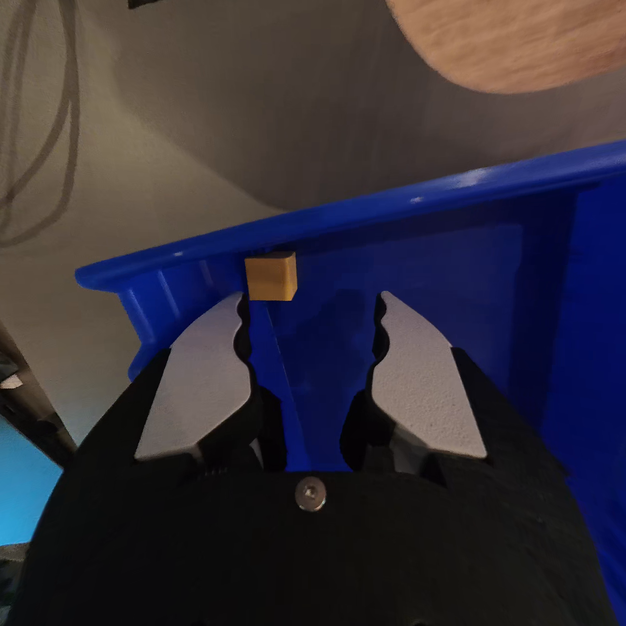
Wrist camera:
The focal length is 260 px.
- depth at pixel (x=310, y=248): 6.5 inches.
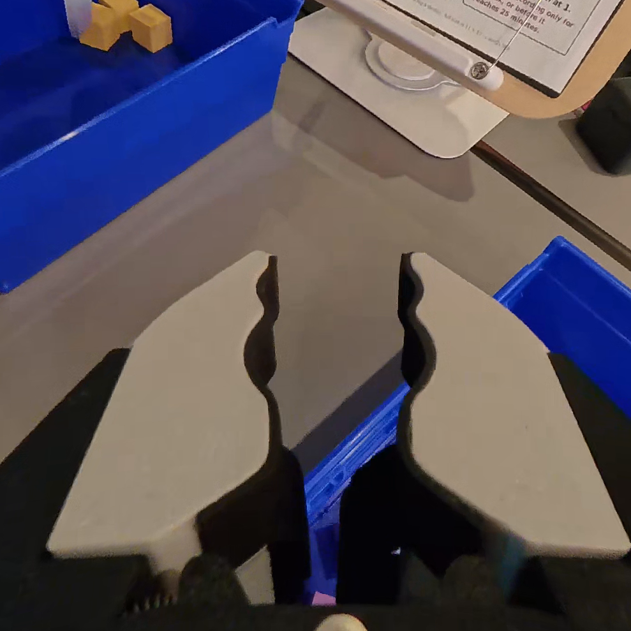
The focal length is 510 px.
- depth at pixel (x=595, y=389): 3.3 inches.
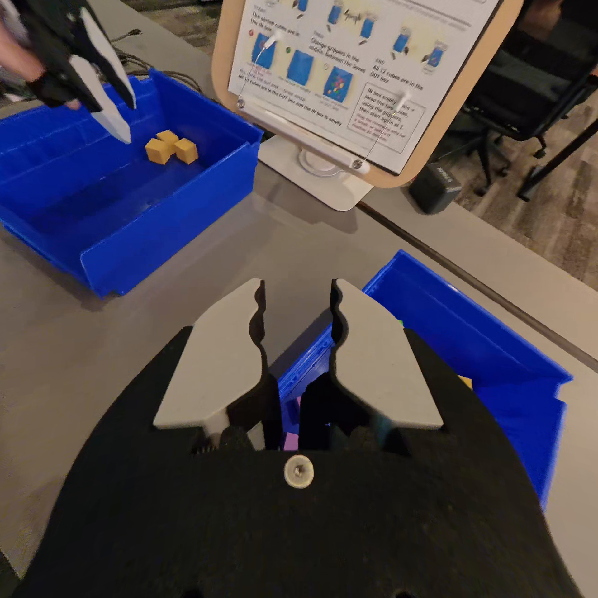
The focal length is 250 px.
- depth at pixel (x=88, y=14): 9.8 inches.
